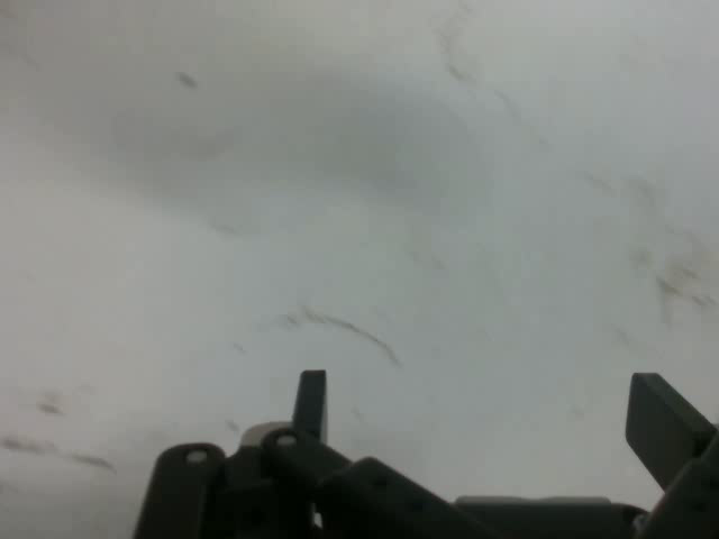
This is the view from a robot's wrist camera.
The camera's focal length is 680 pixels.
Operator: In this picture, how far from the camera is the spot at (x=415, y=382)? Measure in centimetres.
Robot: 31.7 cm, roughly.
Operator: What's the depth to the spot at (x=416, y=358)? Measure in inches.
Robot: Around 12.4 in.
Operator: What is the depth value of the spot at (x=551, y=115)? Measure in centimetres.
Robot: Roughly 31.3 cm.
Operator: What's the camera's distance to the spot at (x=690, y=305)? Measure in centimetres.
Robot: Roughly 32.8 cm from the viewpoint.
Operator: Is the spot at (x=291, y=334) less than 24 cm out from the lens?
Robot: no
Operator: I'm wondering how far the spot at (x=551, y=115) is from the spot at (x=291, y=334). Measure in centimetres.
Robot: Roughly 15.6 cm.
